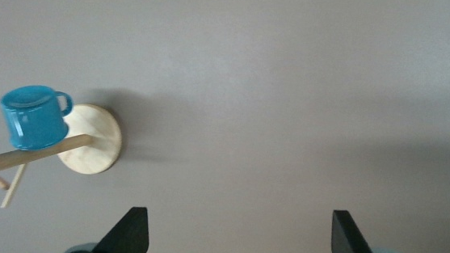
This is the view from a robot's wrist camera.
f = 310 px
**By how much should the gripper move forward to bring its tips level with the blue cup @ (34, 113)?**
25.6 cm

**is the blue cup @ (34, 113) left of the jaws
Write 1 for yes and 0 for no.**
1

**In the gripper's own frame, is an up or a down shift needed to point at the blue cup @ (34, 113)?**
up

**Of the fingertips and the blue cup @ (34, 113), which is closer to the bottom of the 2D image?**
the fingertips

